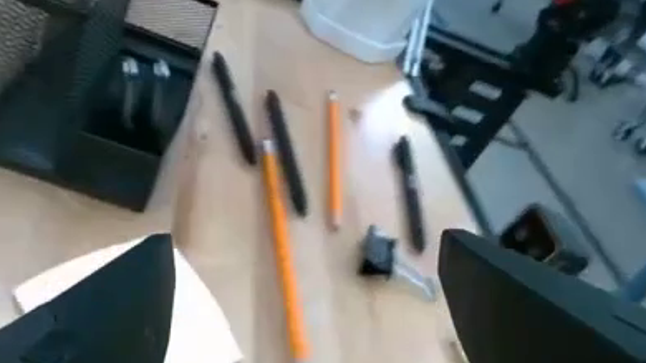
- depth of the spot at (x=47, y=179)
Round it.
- 26 cm
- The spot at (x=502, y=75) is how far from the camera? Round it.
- 77 cm
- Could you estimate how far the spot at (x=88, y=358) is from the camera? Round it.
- 6 cm
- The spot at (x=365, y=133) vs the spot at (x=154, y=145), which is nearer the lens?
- The spot at (x=154, y=145)
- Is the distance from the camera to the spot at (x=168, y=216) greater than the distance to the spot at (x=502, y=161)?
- No
